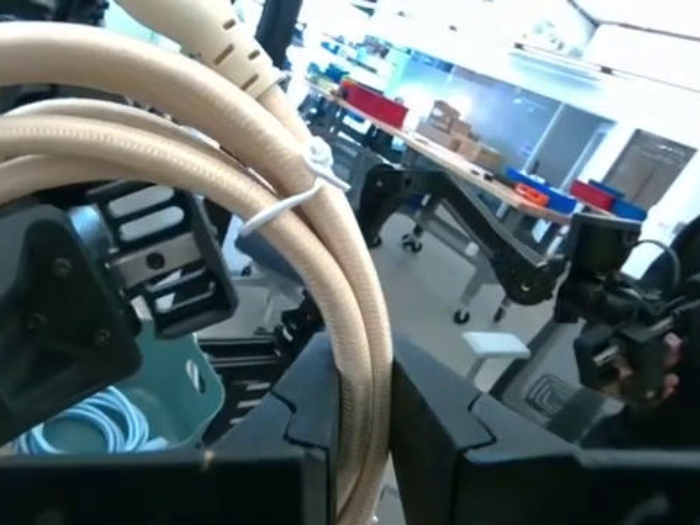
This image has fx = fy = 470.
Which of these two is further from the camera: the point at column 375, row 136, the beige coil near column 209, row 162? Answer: point at column 375, row 136
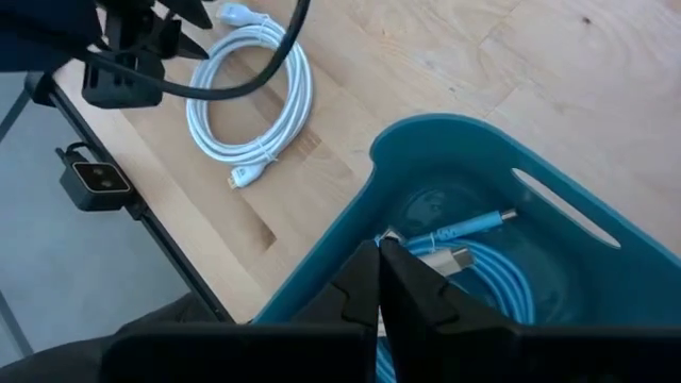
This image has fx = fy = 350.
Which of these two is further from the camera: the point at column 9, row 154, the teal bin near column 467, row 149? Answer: point at column 9, row 154
